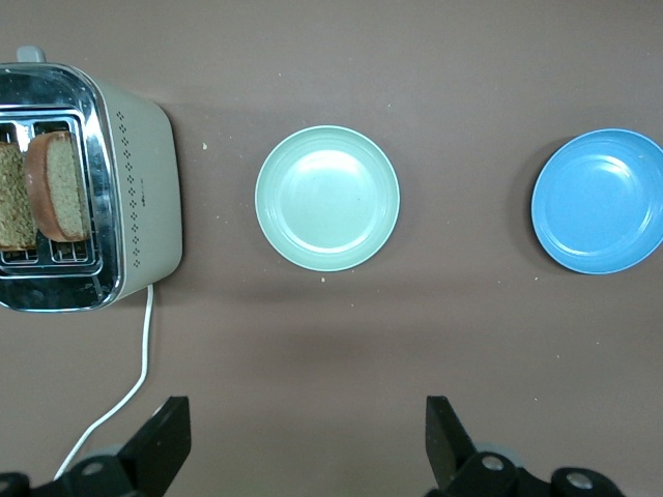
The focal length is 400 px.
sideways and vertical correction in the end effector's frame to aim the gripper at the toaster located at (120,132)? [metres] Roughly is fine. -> left: 0.21 metres, up: 0.17 metres
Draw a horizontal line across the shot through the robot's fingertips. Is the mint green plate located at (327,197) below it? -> no
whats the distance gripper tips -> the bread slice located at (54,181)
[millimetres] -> around 341 millimetres
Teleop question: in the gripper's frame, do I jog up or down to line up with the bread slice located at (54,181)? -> up
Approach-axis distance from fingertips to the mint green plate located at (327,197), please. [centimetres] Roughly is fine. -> around 41 centimetres
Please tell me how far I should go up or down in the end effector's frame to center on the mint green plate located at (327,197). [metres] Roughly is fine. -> up: 0.10 metres
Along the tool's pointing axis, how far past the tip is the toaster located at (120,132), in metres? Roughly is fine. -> around 0.27 metres
